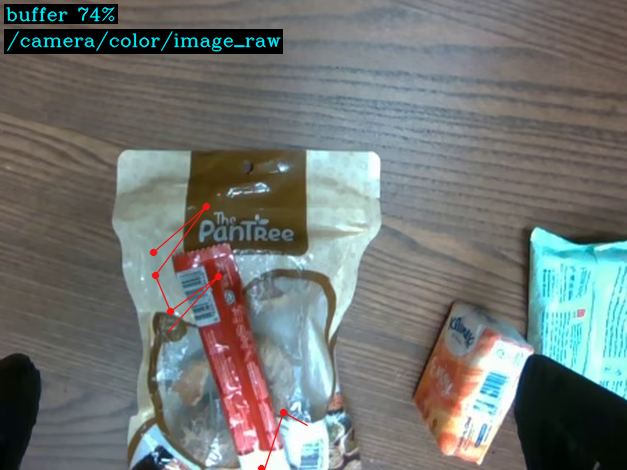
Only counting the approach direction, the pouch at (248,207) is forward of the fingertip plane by 165 mm.
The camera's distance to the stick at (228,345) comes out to 253 mm.
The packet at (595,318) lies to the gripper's right.
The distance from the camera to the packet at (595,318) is 264 mm.
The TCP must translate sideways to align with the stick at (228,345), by 23 mm left.
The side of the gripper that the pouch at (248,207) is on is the left.
